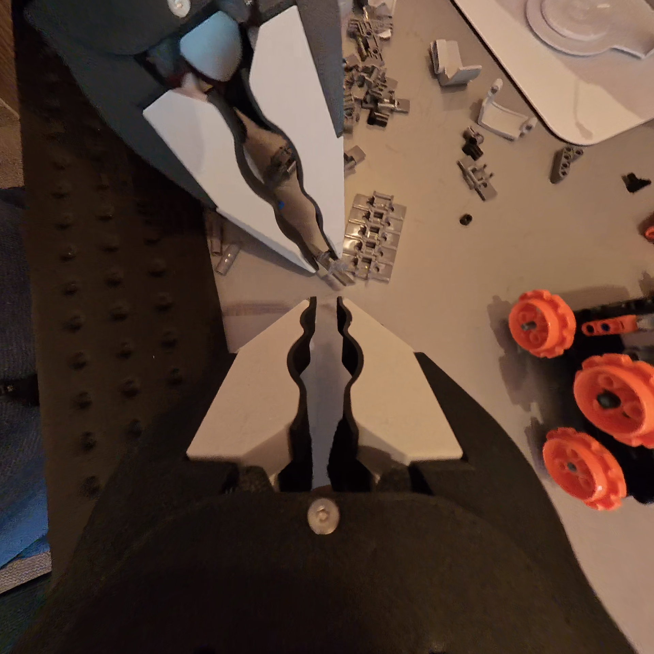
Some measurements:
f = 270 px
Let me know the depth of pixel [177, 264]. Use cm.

16.5

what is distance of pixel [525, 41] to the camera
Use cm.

23.6

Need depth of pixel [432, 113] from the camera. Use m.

0.220

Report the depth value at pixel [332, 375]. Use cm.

17.5

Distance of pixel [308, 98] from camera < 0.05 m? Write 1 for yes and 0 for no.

0

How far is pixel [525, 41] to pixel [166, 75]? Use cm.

30.9

